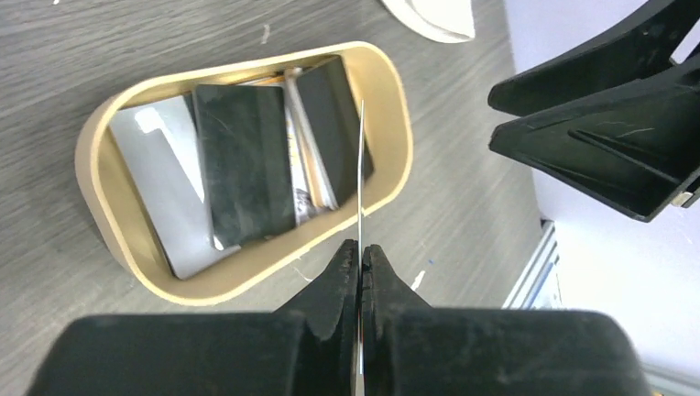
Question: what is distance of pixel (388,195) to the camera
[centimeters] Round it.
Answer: 26 cm

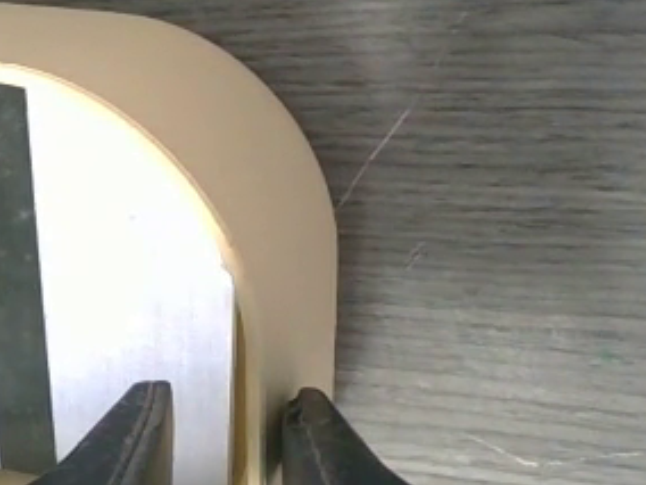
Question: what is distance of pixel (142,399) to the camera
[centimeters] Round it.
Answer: 13 cm

